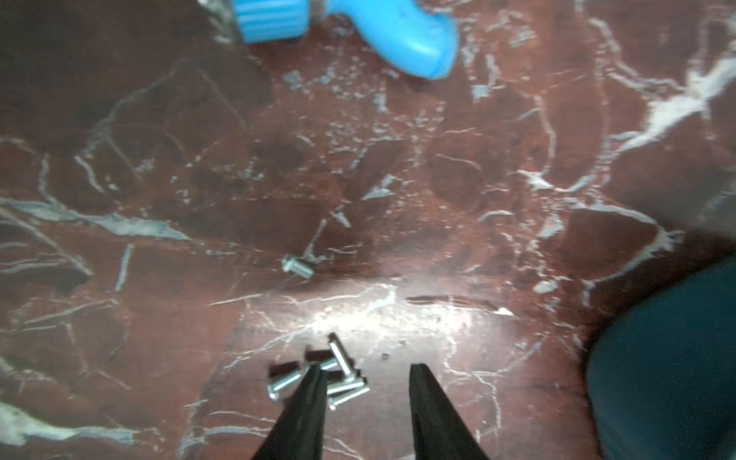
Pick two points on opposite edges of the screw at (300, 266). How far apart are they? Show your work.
True size ~ 1.6 cm
Opposite edges: (281, 260), (313, 271)
Apparent size = sqrt((313 - 281)**2 + (271 - 260)**2) = 34 px
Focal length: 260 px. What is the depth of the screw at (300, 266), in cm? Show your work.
Distance = focal length * true size / apparent size = 260 * 1.6 / 34 = 12.2 cm
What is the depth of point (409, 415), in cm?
15.0
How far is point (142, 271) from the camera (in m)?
0.114
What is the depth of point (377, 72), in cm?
10.9
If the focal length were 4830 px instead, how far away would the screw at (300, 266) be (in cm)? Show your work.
Distance = focal length * true size / apparent size = 4830 * 1.6 / 34 = 227.3 cm
